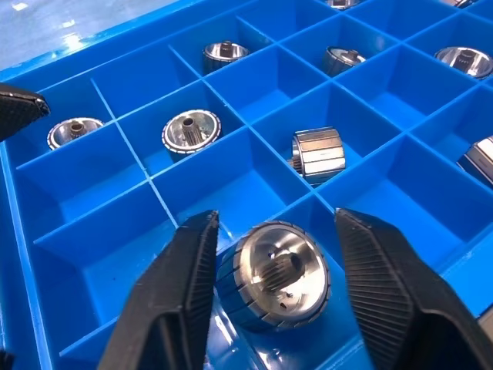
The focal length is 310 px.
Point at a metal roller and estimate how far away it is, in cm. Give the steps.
Pixel: (275, 277)
Edges: (221, 298), (324, 257)
Span in pixels = sqrt((324 - 221)**2 + (298 - 257)**2) = 111 px
Physical span ~ 4.4 cm
Distance = focal length * physical span / span in pixels = 310 * 4.4 / 111 = 12.3 cm
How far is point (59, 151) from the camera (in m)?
0.163
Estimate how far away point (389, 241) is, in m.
0.076
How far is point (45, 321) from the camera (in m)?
0.105
